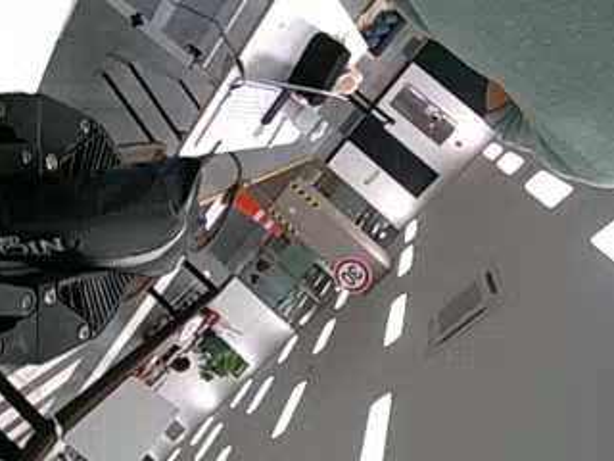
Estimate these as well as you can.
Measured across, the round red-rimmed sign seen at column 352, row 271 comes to 41 centimeters.
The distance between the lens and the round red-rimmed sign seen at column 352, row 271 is 499 centimeters.
